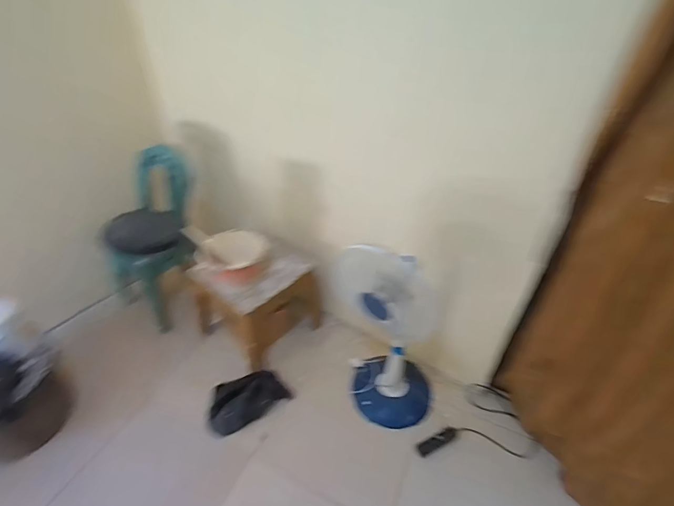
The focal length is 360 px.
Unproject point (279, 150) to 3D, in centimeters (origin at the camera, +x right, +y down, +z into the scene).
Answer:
(-27.9, -50.0, 177.1)

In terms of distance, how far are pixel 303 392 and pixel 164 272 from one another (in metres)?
0.986

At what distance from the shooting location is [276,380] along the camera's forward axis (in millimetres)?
1749

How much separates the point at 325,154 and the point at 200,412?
1.634m

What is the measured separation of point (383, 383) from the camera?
174.5 cm

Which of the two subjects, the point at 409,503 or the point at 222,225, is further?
the point at 222,225

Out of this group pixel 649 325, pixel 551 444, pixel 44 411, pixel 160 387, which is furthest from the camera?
pixel 160 387

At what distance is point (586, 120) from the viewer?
98.6cm

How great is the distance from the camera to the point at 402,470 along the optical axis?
1.535m

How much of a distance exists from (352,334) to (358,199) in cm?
77.9

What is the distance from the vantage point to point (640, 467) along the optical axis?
1.187m

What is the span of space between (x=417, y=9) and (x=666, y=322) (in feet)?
3.915

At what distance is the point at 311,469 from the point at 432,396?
0.648 metres

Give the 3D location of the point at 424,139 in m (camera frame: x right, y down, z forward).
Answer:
(0.343, -0.449, 1.428)

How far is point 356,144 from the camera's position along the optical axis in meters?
1.613

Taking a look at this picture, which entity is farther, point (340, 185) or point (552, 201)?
point (340, 185)

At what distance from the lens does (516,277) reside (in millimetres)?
1295

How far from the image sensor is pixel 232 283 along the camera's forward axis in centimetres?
177.3

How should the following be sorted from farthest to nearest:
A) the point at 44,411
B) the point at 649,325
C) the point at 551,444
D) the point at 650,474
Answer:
the point at 44,411 > the point at 551,444 > the point at 650,474 > the point at 649,325

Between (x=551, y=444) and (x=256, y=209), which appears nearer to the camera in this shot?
(x=551, y=444)

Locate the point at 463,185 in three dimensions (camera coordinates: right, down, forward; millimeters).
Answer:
(482, -255, 1379)

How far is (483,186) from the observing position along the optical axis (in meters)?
1.317

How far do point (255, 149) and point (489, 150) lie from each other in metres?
1.089
